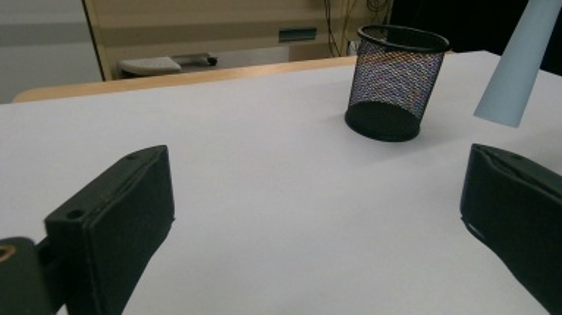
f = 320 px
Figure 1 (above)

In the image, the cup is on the right.
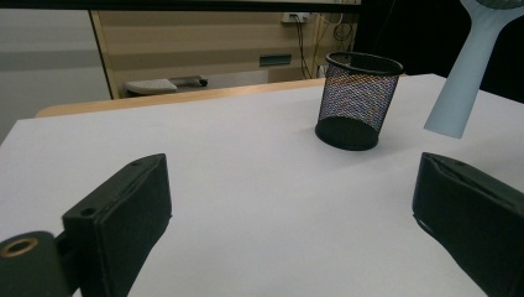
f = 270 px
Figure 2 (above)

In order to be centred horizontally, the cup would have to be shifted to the left.
